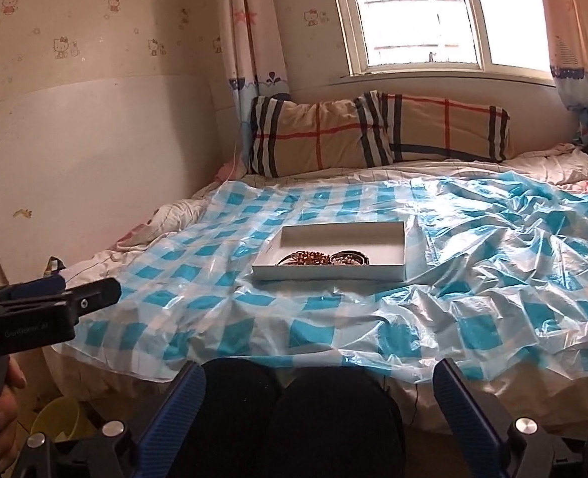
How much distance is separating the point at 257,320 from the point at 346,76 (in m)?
1.338

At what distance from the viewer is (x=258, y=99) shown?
4.480 ft

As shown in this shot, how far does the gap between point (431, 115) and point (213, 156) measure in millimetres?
1119

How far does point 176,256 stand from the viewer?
0.768 meters

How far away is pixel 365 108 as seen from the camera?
126.4 centimetres

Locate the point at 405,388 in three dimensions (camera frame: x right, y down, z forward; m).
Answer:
(0.120, 0.159, 0.289)

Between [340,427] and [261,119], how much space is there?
1359 mm

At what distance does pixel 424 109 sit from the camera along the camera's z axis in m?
1.185

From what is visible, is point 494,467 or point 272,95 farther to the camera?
point 272,95

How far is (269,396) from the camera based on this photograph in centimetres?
30.5

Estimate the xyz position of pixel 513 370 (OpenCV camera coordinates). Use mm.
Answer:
(241, 137, 252)

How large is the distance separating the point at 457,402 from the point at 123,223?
1.196 m

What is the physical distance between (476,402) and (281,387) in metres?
0.299

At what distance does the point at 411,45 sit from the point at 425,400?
1727mm

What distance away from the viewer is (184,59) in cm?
135.8

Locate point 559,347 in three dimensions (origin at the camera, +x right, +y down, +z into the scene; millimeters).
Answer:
(310, 114, 242)

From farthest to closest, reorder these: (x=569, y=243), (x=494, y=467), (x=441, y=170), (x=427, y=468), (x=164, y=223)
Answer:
(x=441, y=170)
(x=164, y=223)
(x=569, y=243)
(x=427, y=468)
(x=494, y=467)

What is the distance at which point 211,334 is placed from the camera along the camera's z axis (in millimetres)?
432

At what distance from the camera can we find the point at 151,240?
0.921 metres

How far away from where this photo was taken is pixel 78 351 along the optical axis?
0.471m

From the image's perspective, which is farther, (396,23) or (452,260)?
(396,23)

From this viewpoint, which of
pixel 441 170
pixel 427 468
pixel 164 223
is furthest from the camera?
pixel 441 170
